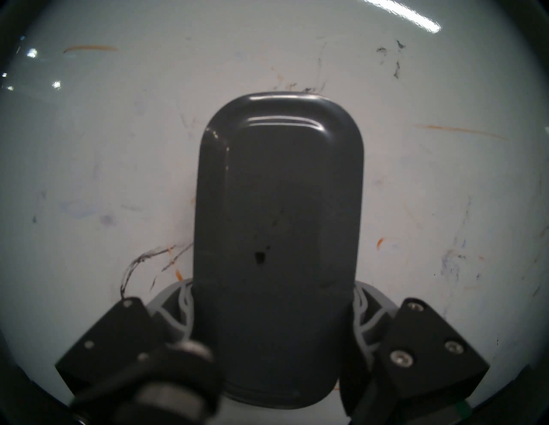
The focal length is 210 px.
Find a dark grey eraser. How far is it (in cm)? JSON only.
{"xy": [279, 208], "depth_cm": 8.4}
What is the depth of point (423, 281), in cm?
11.4
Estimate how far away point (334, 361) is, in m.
0.085
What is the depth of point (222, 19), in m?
0.093
